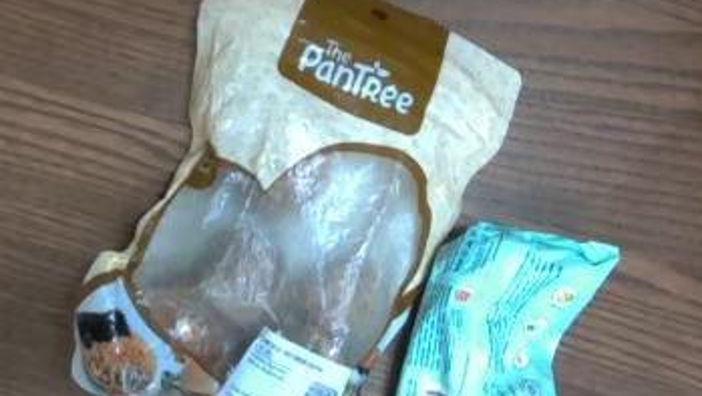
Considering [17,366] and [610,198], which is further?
[610,198]

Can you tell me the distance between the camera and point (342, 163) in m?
0.285

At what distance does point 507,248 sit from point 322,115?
0.324 ft

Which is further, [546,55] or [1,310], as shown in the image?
[546,55]

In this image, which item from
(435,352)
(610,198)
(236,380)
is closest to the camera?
(236,380)

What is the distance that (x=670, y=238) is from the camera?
0.348 m

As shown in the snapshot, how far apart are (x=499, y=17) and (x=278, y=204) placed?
153 millimetres

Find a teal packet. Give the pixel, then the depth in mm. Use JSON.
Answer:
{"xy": [499, 344], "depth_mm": 296}

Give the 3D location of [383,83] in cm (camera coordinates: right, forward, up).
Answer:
(1.3, 29.7, 5.0)

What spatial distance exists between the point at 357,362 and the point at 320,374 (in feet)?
0.063

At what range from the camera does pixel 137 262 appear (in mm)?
270

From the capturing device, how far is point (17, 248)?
0.933 feet

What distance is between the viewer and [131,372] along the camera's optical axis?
25.9 cm

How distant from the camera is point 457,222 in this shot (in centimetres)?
32.7

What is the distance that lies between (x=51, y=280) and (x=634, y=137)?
294 millimetres

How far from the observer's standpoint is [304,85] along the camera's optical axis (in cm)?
28.6

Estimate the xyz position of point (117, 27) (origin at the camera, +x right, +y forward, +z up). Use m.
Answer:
(-0.110, 0.304, 0.080)

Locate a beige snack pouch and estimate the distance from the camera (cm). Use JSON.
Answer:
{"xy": [314, 216], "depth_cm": 28.0}

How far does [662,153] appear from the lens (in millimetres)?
351
